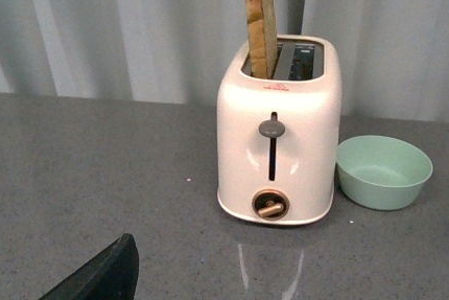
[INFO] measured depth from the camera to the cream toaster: 375 mm.
